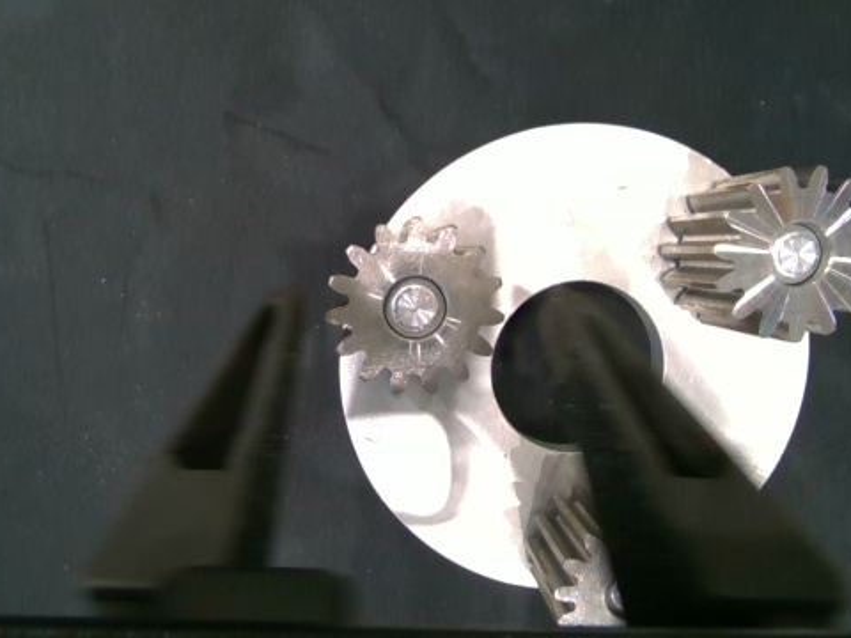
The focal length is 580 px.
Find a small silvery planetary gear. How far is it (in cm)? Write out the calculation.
Pixel: (413, 316)
Edge pixels: (414, 218), (414, 376)
Size in the image = 376 - 218 = 158 px
True size ≈ 3.5 cm
Distance = focal length * true size / size in the image = 580 * 3.5 / 158 = 12.8 cm
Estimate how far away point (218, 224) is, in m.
0.17
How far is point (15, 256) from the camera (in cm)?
16.6
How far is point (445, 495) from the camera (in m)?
0.17
